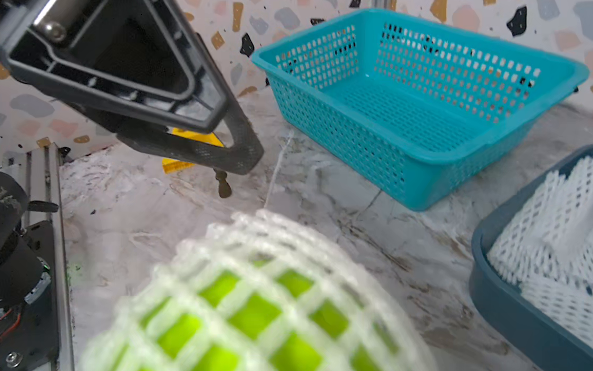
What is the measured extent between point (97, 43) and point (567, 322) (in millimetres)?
360

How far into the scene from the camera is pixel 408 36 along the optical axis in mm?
596

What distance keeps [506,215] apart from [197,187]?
362 mm

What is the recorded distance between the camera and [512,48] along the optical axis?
0.488m

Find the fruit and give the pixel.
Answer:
(251, 367)

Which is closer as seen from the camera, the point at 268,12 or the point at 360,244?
the point at 360,244

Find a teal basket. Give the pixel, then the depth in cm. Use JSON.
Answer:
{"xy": [414, 104], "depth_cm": 60.0}

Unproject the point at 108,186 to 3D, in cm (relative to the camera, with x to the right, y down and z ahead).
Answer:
(-28.3, 0.2, 50.3)

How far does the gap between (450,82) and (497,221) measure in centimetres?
28.5

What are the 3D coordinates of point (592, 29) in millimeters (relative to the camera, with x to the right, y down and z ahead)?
(403, -200, 542)

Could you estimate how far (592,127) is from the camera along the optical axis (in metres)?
0.538

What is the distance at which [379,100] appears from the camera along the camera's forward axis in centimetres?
61.8

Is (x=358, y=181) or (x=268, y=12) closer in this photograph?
(x=358, y=181)

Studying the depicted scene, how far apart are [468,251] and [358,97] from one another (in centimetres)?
31.9

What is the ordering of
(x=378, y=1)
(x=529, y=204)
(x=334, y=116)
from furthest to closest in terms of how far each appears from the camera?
(x=378, y=1), (x=334, y=116), (x=529, y=204)

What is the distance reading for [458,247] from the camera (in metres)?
0.397

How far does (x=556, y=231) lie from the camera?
32.3 centimetres

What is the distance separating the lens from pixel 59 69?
134 millimetres

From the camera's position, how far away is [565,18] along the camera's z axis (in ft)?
1.847
